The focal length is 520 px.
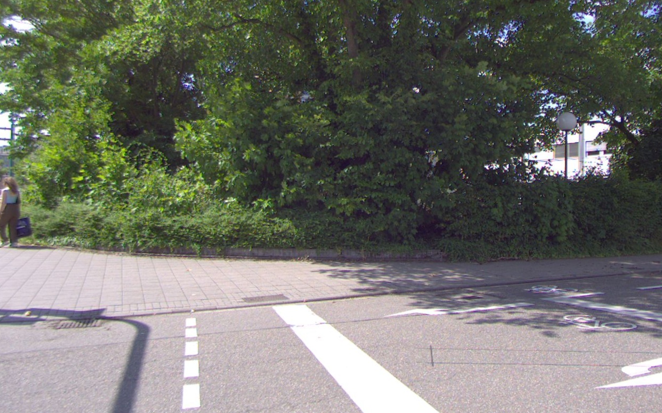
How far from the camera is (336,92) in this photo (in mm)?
13976

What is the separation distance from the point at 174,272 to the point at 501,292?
6231mm

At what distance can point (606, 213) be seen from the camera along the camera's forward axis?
572 inches

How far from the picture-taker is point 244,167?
15.0m

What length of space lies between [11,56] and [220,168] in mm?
14739

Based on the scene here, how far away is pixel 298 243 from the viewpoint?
12.0 metres

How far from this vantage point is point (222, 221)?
39.7 feet

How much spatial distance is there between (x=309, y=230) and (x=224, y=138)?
10.7 feet

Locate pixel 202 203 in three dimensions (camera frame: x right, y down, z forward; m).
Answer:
(-3.41, -0.07, 13.94)

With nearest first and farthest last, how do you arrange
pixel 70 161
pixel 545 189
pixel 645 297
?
pixel 645 297 → pixel 545 189 → pixel 70 161

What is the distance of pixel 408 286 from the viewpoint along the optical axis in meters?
9.36

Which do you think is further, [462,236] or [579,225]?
[579,225]

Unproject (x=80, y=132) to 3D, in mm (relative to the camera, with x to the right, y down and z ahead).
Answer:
(-7598, -2170, 15930)

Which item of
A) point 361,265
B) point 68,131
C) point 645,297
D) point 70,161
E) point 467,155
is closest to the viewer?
point 645,297

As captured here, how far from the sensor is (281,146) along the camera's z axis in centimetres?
1227

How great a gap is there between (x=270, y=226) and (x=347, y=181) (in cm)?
205

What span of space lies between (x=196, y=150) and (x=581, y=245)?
1069cm

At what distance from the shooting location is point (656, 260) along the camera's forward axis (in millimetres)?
13453

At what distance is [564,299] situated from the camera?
8.31 metres

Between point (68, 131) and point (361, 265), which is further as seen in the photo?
point (68, 131)

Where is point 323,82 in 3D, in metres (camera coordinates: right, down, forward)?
(-0.22, -3.36, 14.61)

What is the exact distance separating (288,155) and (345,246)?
2469 millimetres

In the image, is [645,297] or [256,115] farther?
[256,115]
